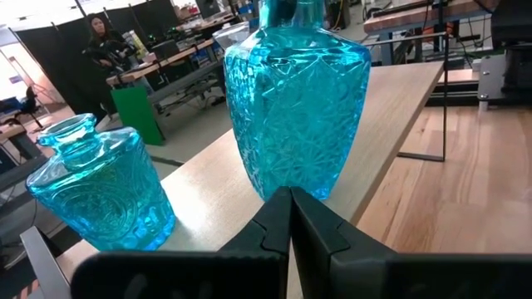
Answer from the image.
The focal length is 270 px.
Operator: Is the vase at column 95, row 183 beyond where the jaws end up after a 2 centimetres advance along their pointing direction? (yes/no)
Robot: yes
Operator: do i go right to grab the vase at column 95, row 183? (yes/no)
Robot: no
